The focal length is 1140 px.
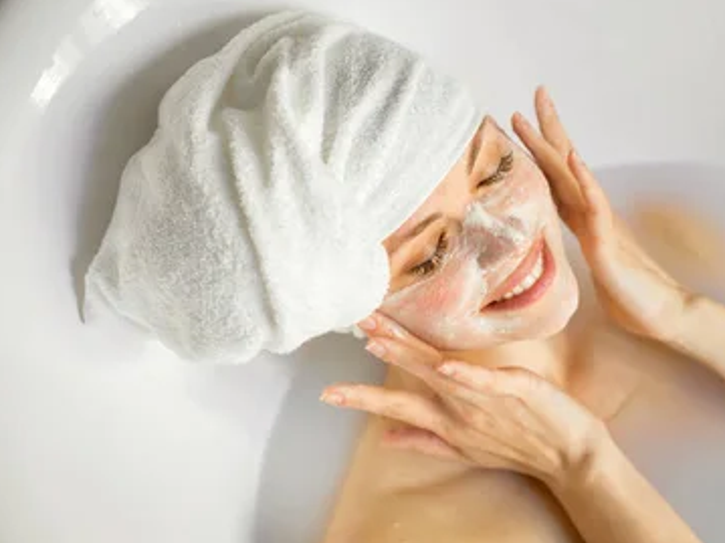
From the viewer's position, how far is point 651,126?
1.27 metres

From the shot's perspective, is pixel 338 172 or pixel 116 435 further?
pixel 116 435

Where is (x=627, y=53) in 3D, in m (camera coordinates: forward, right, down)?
(1.21, 0.28, -0.23)

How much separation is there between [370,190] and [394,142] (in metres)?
0.04

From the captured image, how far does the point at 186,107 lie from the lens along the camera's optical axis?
816 millimetres

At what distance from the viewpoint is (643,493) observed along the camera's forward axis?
99 cm

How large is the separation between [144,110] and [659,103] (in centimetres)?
60

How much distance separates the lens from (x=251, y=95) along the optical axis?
2.68ft

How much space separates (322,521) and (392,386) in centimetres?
15

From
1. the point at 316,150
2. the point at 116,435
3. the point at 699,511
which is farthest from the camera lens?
the point at 699,511

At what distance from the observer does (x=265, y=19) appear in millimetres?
930

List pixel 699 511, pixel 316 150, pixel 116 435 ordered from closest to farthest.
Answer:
pixel 316 150
pixel 116 435
pixel 699 511

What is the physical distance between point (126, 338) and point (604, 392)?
19.7 inches

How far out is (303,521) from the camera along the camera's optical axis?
1.11 m

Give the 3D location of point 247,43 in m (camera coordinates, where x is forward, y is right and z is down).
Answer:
(0.88, -0.09, -0.17)

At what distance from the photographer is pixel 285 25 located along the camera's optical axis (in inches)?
35.5

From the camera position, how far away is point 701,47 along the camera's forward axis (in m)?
1.18

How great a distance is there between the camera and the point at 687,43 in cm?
118

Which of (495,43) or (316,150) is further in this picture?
(495,43)

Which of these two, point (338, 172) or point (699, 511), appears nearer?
point (338, 172)

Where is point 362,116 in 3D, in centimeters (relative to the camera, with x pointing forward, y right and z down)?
(78, 0, -11)

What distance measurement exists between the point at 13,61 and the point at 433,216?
0.34m

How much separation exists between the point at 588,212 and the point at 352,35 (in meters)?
0.31
